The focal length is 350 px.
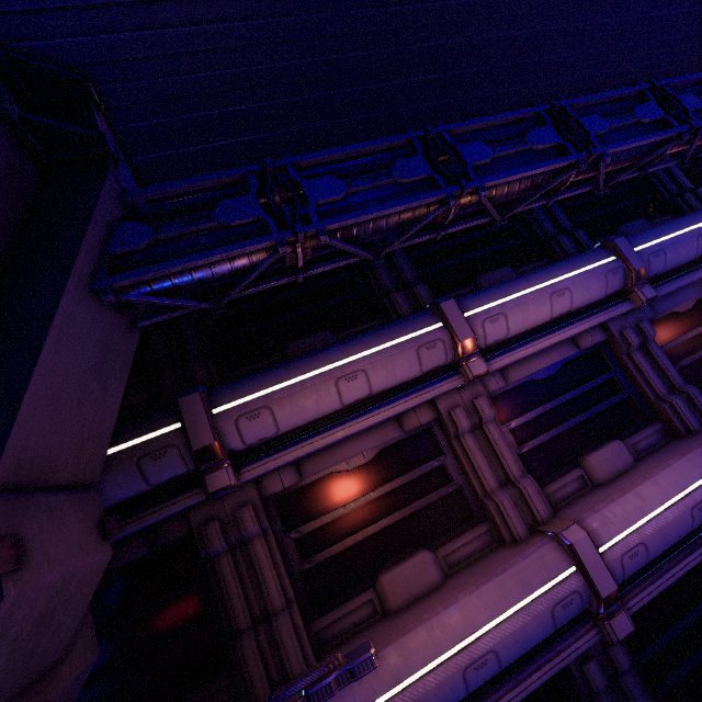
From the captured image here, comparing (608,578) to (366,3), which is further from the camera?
(608,578)

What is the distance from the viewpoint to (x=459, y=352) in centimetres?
689

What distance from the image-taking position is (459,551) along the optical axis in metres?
6.61

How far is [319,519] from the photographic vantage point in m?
6.59

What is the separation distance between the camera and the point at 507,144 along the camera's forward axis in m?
5.55

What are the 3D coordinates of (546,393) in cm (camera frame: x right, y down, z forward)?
(460, 99, 824)

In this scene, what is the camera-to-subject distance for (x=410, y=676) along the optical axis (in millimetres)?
4988

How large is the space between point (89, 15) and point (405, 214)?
4203 mm

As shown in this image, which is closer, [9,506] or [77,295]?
[9,506]

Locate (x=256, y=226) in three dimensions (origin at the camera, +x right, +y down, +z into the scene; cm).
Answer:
(-124, -162, 457)

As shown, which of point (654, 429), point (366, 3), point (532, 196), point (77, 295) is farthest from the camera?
point (654, 429)

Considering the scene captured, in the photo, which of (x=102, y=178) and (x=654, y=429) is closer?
(x=102, y=178)

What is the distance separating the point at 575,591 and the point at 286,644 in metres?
4.66

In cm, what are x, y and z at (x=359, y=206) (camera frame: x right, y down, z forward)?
(12, -202, 493)

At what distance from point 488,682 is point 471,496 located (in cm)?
277

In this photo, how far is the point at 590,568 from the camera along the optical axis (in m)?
5.72

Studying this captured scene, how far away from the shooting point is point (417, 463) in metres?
7.27

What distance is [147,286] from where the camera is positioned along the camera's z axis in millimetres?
4242

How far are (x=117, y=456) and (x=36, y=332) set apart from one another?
9.49 feet

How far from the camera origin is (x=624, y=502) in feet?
21.1

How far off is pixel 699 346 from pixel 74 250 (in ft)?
44.1

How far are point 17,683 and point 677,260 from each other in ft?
44.2

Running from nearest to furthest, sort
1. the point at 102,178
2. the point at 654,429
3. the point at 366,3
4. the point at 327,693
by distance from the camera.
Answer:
the point at 327,693 < the point at 102,178 < the point at 366,3 < the point at 654,429
